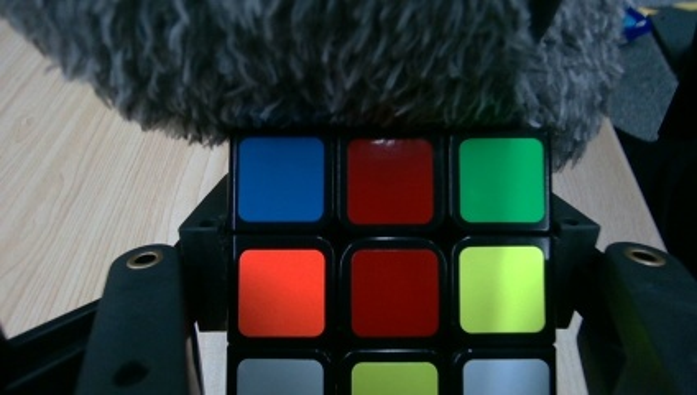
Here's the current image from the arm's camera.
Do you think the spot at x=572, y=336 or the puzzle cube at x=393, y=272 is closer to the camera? the puzzle cube at x=393, y=272
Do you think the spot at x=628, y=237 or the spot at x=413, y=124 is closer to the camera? the spot at x=413, y=124
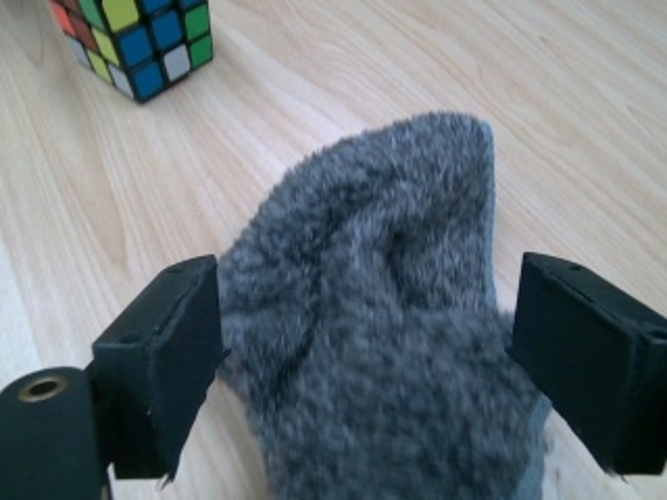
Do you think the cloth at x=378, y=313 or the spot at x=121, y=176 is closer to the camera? the cloth at x=378, y=313
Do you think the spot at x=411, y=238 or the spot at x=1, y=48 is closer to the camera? the spot at x=411, y=238
